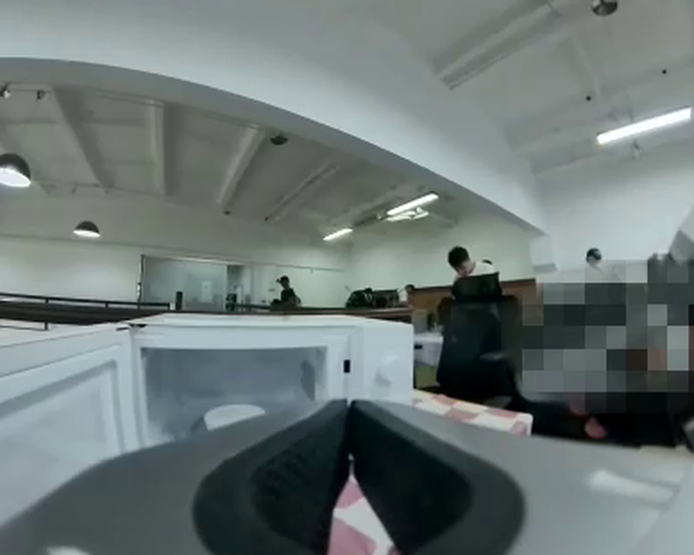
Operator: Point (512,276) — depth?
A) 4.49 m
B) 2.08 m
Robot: A
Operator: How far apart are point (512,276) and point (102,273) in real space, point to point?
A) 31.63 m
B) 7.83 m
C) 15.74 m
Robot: B
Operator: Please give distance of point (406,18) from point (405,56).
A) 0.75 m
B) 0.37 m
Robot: B
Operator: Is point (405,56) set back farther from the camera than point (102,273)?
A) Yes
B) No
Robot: B
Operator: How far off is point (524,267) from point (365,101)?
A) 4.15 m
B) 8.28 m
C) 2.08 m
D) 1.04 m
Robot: A
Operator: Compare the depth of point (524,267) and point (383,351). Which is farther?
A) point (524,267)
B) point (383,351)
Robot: A
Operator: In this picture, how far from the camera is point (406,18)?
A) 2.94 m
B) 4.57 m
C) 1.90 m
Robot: C
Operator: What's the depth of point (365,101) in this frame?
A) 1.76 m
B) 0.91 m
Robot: A
